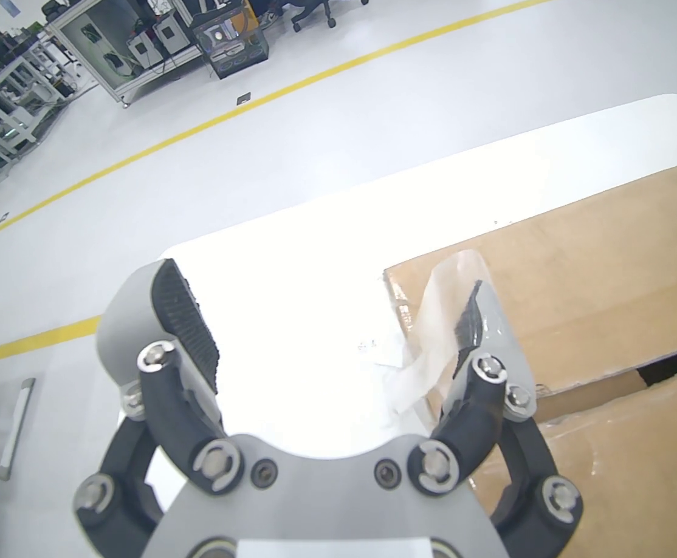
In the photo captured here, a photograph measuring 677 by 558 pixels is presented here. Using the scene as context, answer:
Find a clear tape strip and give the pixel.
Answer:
[444,322]

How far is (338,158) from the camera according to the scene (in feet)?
4.816

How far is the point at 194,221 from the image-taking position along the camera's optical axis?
5.128ft

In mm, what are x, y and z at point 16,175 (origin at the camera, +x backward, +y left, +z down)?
(-2827, 3573, -1138)

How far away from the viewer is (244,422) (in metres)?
0.381

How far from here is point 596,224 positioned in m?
0.199

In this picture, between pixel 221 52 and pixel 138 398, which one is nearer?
pixel 138 398

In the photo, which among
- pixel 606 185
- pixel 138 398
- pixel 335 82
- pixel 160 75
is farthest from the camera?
pixel 160 75

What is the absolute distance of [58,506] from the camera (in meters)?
1.047

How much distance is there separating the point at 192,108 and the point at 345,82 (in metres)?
1.289

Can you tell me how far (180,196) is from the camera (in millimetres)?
1707

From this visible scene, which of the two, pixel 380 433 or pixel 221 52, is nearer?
pixel 380 433

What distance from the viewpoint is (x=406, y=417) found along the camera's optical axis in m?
0.331

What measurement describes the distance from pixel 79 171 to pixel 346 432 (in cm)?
320.3

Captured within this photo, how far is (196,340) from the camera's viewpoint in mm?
103

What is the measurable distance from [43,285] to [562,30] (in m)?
3.477

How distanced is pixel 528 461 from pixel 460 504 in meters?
0.029

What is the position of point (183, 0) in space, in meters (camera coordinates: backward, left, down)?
(-2.087, 1.251, -2.252)
